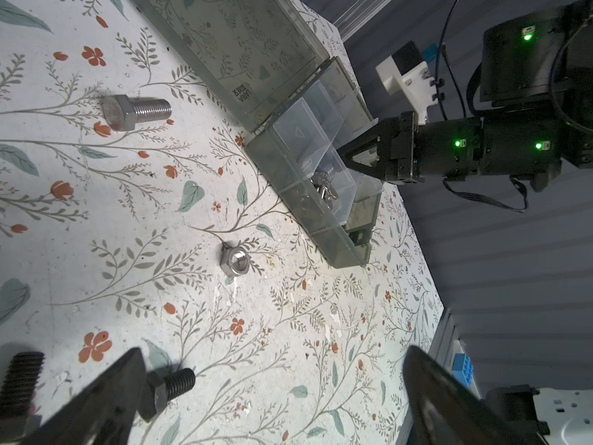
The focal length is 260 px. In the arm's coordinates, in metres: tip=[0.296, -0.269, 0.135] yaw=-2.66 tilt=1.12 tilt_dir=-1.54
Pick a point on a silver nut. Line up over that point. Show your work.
Silver nut: pixel (235, 260)
Where the gripper would land: (148, 362)
Error right in the picture ≈ 0.059 m
Error up in the picture ≈ 0.075 m
Picture right, in the arm's axes = (cos(yaw), sin(yaw)) = (cos(-2.66), sin(-2.66)) = (-0.886, -0.463)
Picture up, in the arm's axes = (-sin(yaw), cos(yaw)) = (0.463, -0.886)
Move = error right × picture right + error up × picture up = 0.059 × (-0.886, -0.463) + 0.075 × (0.463, -0.886) = (-0.018, -0.094) m
Goal = tip + move = (0.296, -0.269) + (-0.018, -0.094) = (0.278, -0.363) m
Length of the move = √((-0.018)² + (-0.094)²) = 0.096 m
Lined up to begin with (within 0.02 m)? 0.096 ≥ 0.02, so no
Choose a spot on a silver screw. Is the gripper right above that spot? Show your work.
Silver screw: pixel (136, 110)
Where the gripper would land: (148, 362)
Error right in the picture ≈ -0.050 m
Error up in the picture ≈ 0.158 m
Picture right, in the arm's axes = (cos(yaw), sin(yaw)) = (cos(-2.66), sin(-2.66)) = (-0.886, -0.463)
Picture up, in the arm's axes = (-sin(yaw), cos(yaw)) = (0.463, -0.886)
Move = error right × picture right + error up × picture up = -0.050 × (-0.886, -0.463) + 0.158 × (0.463, -0.886) = (0.117, -0.117) m
Goal = tip + move = (0.296, -0.269) + (0.117, -0.117) = (0.413, -0.386) m
Length of the move = √(0.117² + (-0.117)²) = 0.165 m
Lined up (within 0.02 m)? 0.165 ≥ 0.02, so no
